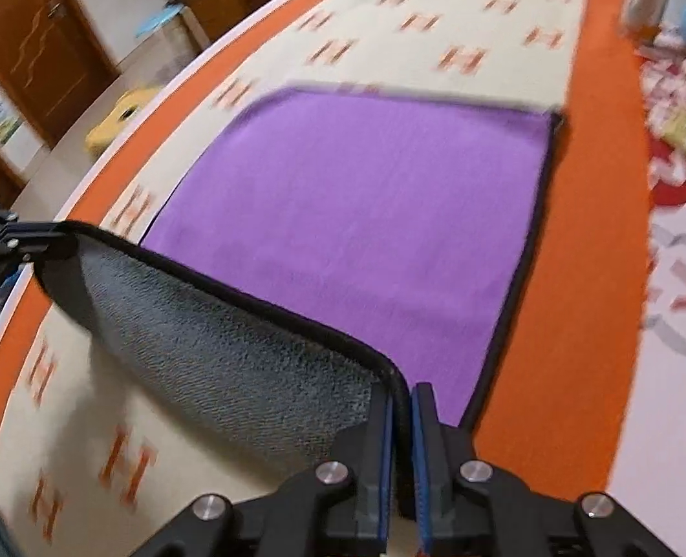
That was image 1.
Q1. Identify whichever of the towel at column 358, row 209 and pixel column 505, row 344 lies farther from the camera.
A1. towel at column 358, row 209

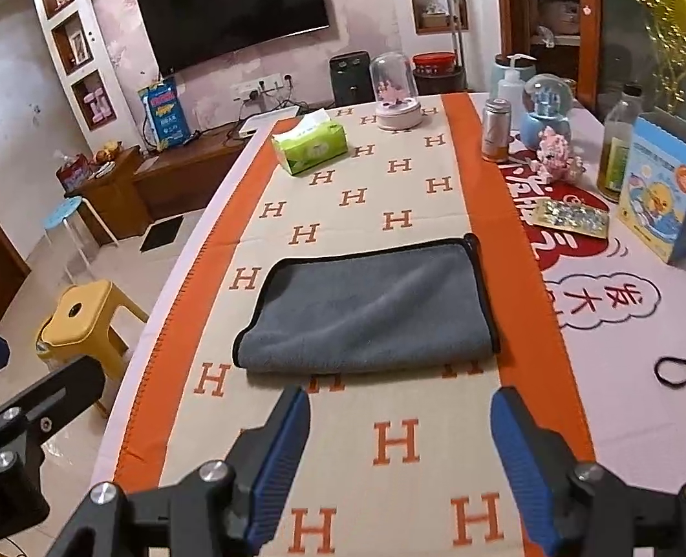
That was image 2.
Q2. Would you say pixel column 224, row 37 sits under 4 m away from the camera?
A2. yes

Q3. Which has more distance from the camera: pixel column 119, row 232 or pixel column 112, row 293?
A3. pixel column 119, row 232

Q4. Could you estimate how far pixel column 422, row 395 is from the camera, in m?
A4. 0.388

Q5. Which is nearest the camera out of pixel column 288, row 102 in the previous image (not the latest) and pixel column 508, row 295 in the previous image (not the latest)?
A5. pixel column 508, row 295 in the previous image (not the latest)

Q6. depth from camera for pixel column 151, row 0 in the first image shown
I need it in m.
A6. 2.500

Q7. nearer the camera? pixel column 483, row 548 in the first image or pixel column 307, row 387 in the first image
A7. pixel column 483, row 548 in the first image

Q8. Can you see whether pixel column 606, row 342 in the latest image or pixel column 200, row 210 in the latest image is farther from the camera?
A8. pixel column 200, row 210 in the latest image

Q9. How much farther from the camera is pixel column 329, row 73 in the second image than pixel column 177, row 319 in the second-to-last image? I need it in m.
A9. 1.934

